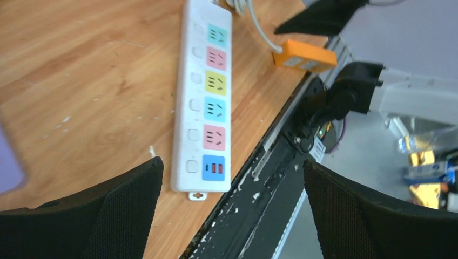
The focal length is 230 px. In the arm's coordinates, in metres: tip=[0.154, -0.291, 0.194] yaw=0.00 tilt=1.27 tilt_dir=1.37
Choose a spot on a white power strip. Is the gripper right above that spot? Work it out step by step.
White power strip: at (201, 162)
Going straight down, the gripper lands at: (156, 185)
Error right in the picture ≈ 0.047 m
Error up in the picture ≈ 0.031 m
Picture right, in the arm's axes = (cos(yaw), sin(yaw)) = (cos(0.00), sin(0.00)) = (1.000, 0.000)
Picture up, in the arm's axes = (-sin(yaw), cos(yaw)) = (0.000, 1.000)
Move = error right · picture right + error up · picture up = 0.047 · (1.000, 0.000) + 0.031 · (0.000, 1.000) = (0.047, 0.031) m
Goal = tip + move = (0.154, -0.291) + (0.047, 0.031) = (0.201, -0.260) m
Length of the move = √(0.047² + 0.031²) = 0.056 m
Lined up (within 0.02 m)? 0.056 ≥ 0.02, so no
